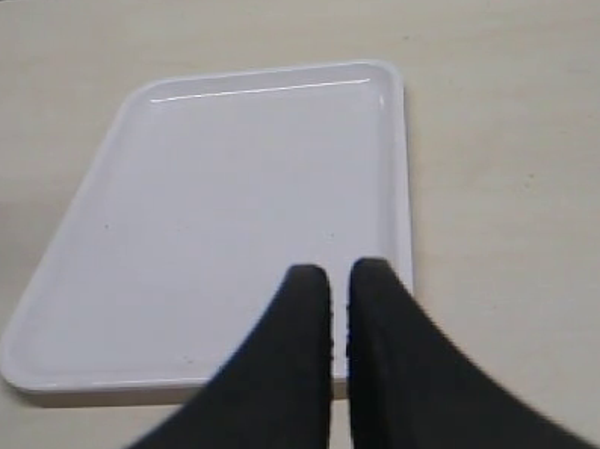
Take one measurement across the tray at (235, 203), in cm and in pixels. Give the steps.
Real span ≈ 19.6 cm
Edge pixels: (58, 231), (410, 228)
Apparent span = √((410 − 58)² + (231 − 228)²) = 352 px
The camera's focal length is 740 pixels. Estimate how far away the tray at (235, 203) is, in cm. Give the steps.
Distance = focal length × real span / apparent span = 740 × 19.6 / 352 = 41.2 cm
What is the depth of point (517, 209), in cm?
39.9
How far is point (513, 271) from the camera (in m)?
0.364
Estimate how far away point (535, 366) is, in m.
0.319
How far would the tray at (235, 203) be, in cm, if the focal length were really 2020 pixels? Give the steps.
Distance = focal length × real span / apparent span = 2020 × 19.6 / 352 = 112.5 cm
